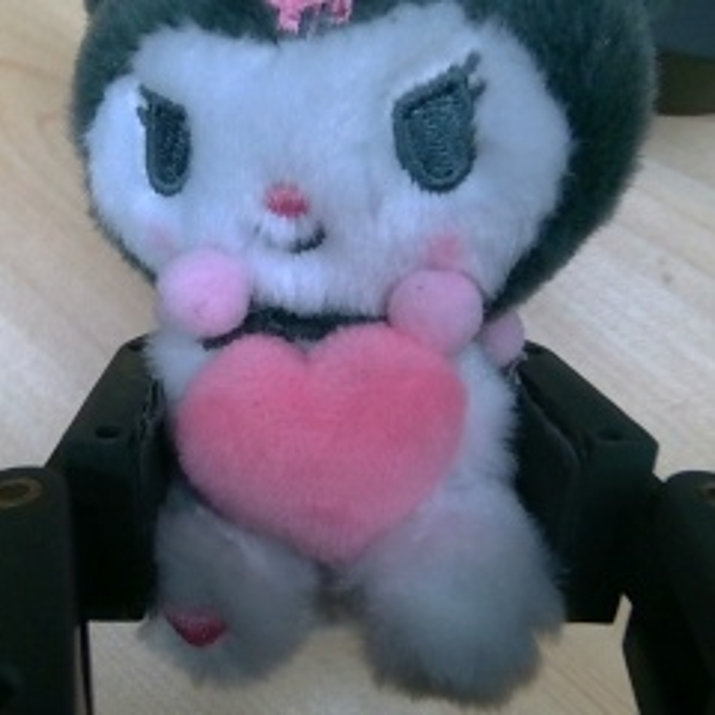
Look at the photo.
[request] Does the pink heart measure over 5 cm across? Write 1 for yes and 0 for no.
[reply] 0
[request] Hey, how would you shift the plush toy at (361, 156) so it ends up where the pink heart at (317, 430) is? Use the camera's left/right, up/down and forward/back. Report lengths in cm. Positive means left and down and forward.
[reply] [0.5, 3.1, 0.2]
